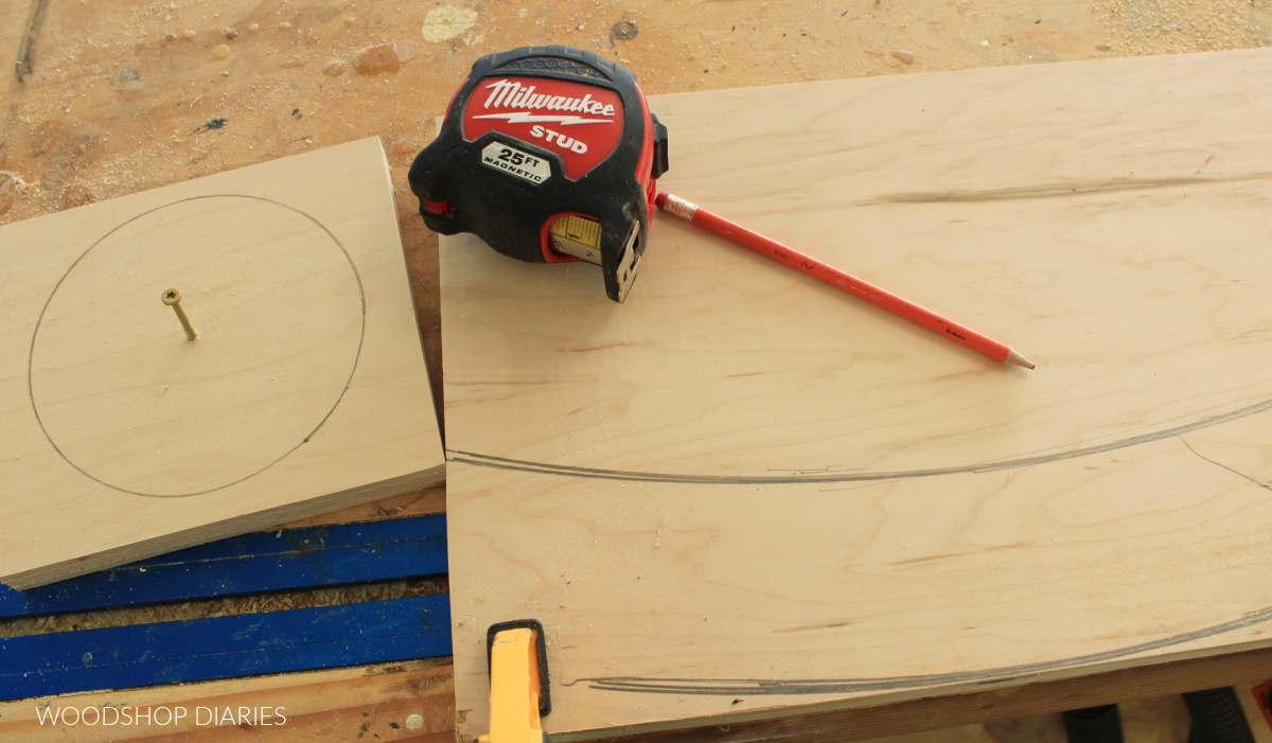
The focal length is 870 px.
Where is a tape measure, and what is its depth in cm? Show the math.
Pixel: (547, 160)
Edge pixels: (443, 127), (654, 194)
Size in the image = √((654 − 443)² + (194 − 127)²) = 221 px
Actual size ≈ 8.1 cm
Depth = focal length × actual size ÷ size in the image = 870 × 8.1 ÷ 221 = 31.9 cm
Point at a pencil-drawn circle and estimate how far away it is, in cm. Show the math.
Pixel: (210, 378)
Edge pixels: (45, 431), (350, 259)
Size in the image = √((350 − 45)² + (431 − 259)²) = 350 px
Actual size ≈ 14.2 cm
Depth = focal length × actual size ÷ size in the image = 870 × 14.2 ÷ 350 = 35.3 cm
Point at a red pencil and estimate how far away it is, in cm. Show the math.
Pixel: (841, 280)
Edge pixels: (655, 198), (1031, 367)
Size in the image = √((1031 − 655)² + (367 − 198)²) = 412 px
Actual size ≈ 16.5 cm
Depth = focal length × actual size ÷ size in the image = 870 × 16.5 ÷ 412 = 34.8 cm
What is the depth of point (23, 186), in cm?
42.3
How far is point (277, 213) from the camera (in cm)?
37.5
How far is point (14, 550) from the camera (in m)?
0.325
